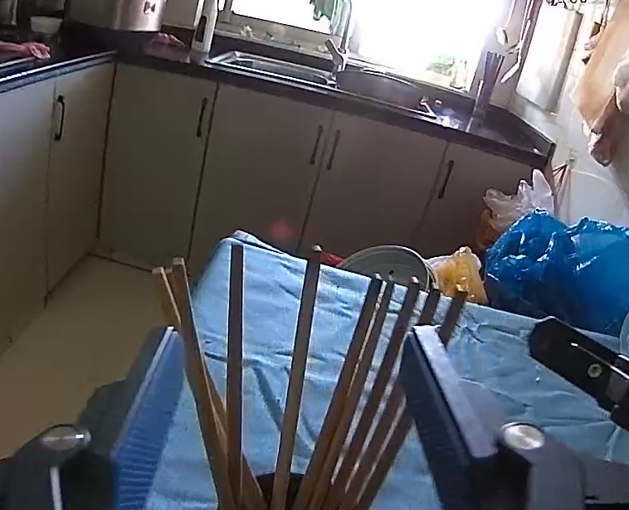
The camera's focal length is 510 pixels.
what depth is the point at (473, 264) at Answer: It's 102.0 centimeters away.
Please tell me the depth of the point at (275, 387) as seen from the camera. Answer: Around 46.3 centimeters.
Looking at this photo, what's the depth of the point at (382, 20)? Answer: Somewhere near 194.7 centimeters.
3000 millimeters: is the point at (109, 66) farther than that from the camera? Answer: No
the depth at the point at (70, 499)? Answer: Approximately 7.0 centimeters.
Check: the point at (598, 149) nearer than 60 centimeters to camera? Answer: No
